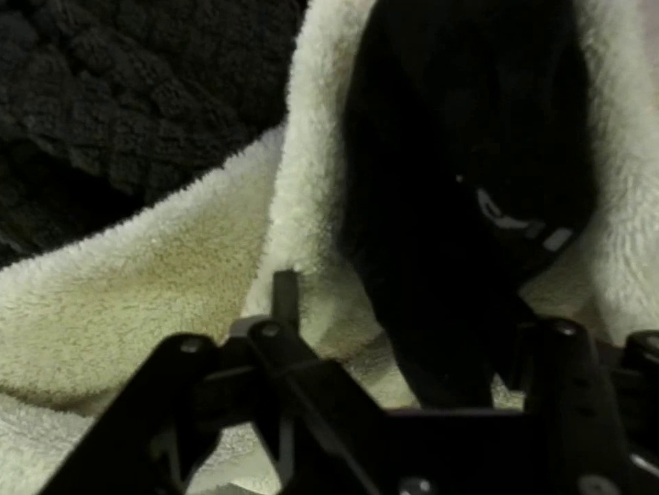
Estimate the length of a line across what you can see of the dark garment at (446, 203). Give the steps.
Actual span: about 7.3 cm
Endpoints: (346, 203), (594, 203)
Apparent span = 594 - 346 = 248 px
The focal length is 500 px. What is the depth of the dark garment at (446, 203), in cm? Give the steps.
Depth = focal length * actual span / apparent span = 500 * 7.3 / 248 = 14.7 cm
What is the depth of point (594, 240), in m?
0.152
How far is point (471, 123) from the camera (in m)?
0.142
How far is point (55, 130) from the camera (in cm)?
16.4
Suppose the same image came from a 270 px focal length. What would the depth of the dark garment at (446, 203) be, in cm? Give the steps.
Depth = focal length * actual span / apparent span = 270 * 7.3 / 248 = 7.9 cm
